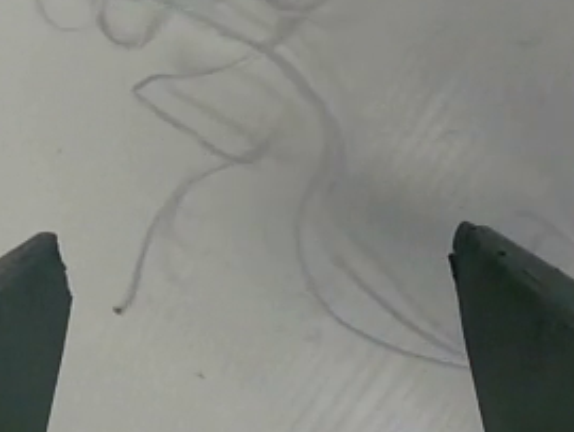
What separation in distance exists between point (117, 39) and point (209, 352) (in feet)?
0.334

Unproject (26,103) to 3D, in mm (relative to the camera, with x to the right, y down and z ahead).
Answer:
(-85, -37, 268)

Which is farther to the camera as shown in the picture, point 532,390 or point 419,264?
point 419,264

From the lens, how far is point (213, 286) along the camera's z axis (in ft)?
0.842

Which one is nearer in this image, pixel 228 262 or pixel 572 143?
pixel 572 143

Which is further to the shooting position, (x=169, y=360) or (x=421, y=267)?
(x=169, y=360)

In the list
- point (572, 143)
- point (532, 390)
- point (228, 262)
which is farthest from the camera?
point (228, 262)

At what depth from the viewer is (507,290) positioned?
12.1 cm

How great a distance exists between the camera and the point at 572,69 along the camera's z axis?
22.4cm

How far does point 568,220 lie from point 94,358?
0.496 ft

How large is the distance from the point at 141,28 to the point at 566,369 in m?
0.191

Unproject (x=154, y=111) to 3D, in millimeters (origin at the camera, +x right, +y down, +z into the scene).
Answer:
(-41, -33, 257)

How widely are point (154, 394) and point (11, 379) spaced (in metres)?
0.151

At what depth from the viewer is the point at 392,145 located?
0.239 metres

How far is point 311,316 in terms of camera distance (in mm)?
250

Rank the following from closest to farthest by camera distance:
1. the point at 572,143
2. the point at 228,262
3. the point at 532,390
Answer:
1. the point at 532,390
2. the point at 572,143
3. the point at 228,262

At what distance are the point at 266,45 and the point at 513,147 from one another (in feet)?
0.254

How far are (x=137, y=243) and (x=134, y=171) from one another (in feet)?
0.075

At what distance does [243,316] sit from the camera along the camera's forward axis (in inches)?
10.04

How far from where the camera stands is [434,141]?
0.773 ft

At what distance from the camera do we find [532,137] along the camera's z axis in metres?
0.229

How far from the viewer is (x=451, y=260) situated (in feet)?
0.726

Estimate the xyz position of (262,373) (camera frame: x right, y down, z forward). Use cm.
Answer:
(-0.8, 4.7, 25.5)
